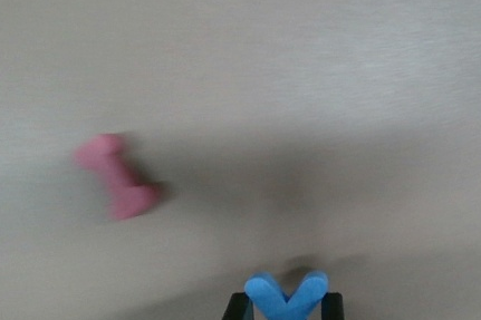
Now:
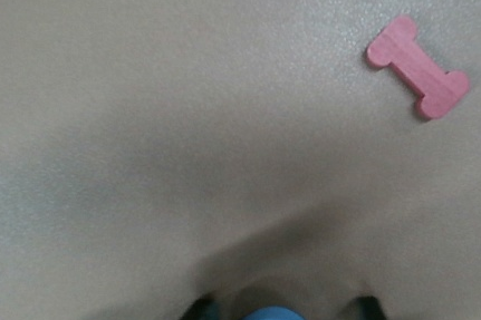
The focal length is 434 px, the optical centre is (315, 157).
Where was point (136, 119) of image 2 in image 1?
out of view
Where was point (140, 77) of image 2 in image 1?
out of view
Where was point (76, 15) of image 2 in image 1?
out of view
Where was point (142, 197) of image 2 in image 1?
out of view
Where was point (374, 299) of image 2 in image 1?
on the gripper
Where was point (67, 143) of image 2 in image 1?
out of view
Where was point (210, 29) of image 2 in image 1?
out of view
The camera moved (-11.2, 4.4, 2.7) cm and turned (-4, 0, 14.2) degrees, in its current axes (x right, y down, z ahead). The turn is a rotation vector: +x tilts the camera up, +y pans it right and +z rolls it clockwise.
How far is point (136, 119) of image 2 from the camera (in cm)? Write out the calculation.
In image 1: out of view, so can't triangulate
Depth ≈ 13.7 cm
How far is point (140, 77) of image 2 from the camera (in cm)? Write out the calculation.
In image 1: out of view, so can't triangulate
Depth ≈ 13.5 cm
